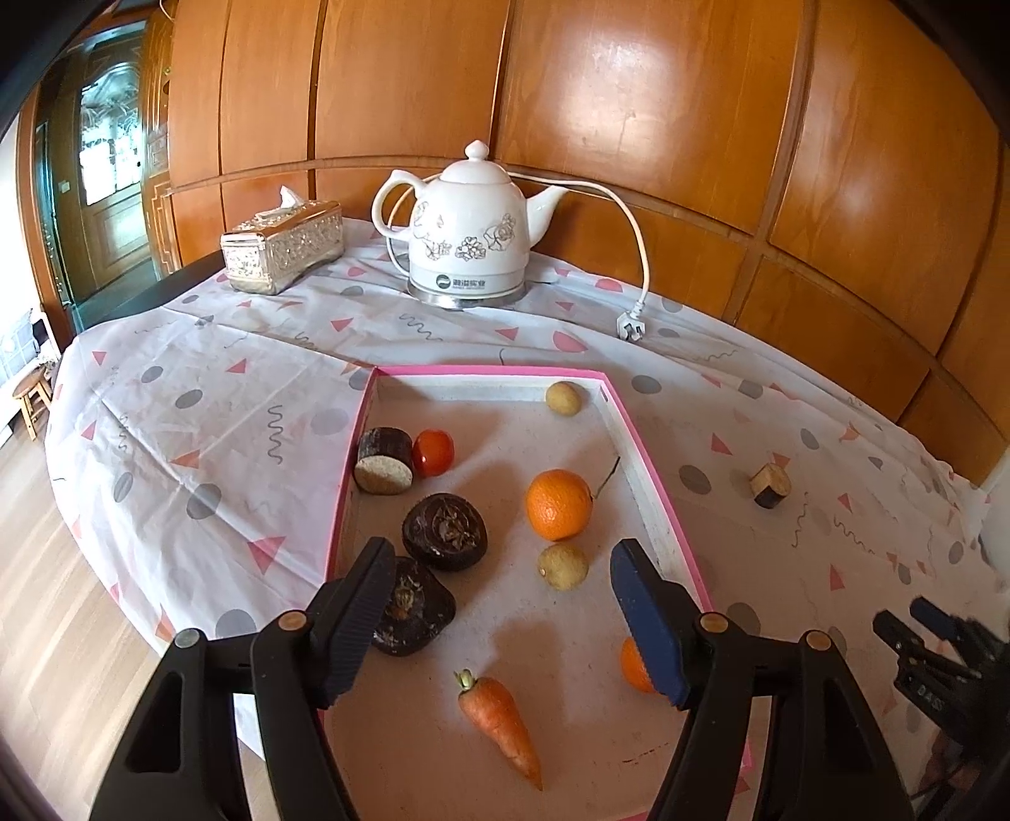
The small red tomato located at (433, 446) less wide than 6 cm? yes
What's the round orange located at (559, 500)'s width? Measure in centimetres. 3.6 cm
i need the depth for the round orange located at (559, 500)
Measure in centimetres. 19.9 cm
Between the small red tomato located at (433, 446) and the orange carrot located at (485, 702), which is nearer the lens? the orange carrot
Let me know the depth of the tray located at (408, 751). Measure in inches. 5.0 in
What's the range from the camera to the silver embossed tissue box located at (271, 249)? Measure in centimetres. 39.7 cm
